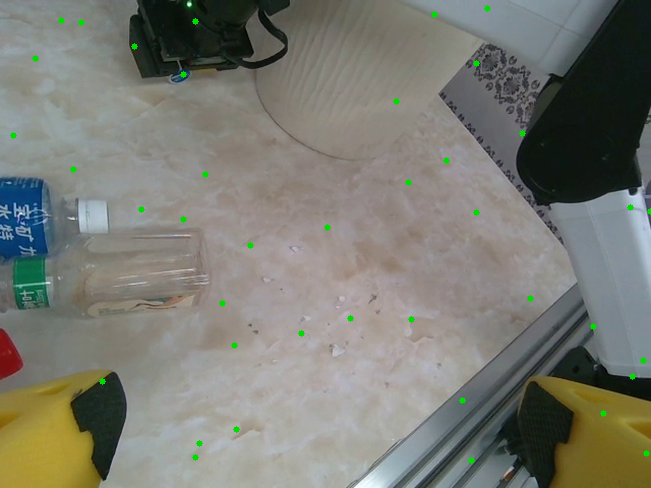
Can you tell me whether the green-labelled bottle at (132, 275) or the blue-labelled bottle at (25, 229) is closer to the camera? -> The blue-labelled bottle sits closer.
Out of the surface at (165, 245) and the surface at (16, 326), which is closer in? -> The closer one is the surface at (16, 326).
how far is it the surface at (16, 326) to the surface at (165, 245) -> 12.8 cm
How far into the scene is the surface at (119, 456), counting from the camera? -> The depth is 28.2 cm.
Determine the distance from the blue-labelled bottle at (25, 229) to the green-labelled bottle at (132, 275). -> I get 8.6 cm.
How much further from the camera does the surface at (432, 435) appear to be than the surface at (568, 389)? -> The gap is 30.2 cm.
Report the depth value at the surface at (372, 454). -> 35.3 cm from the camera.
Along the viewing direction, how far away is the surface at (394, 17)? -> Somewhere near 35.3 cm.
